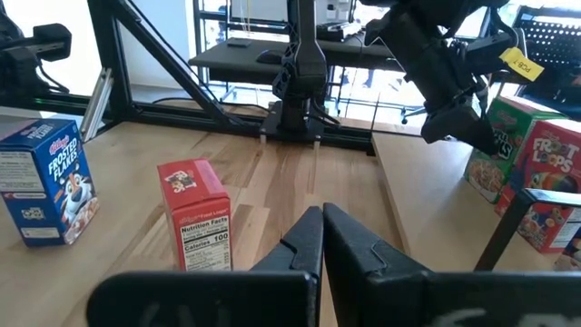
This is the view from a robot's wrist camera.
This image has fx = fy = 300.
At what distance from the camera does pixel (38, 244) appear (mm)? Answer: 306 mm
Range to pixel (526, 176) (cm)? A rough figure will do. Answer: 32 cm
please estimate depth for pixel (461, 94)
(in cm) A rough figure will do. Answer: 33 cm
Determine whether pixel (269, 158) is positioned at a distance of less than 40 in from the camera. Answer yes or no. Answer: yes
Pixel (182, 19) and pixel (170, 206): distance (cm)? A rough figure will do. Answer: 371 cm
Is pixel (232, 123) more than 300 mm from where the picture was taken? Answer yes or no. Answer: yes
